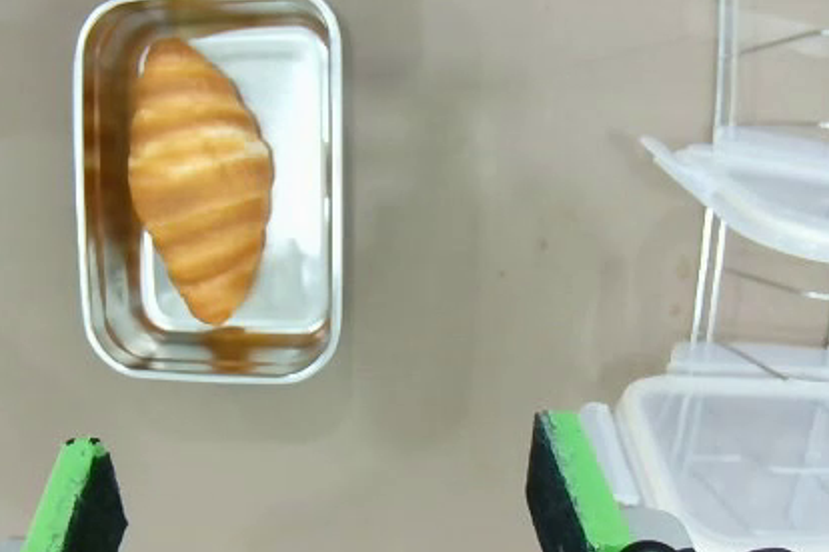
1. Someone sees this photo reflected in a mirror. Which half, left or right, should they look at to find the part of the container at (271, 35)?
right
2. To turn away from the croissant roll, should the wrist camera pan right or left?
right
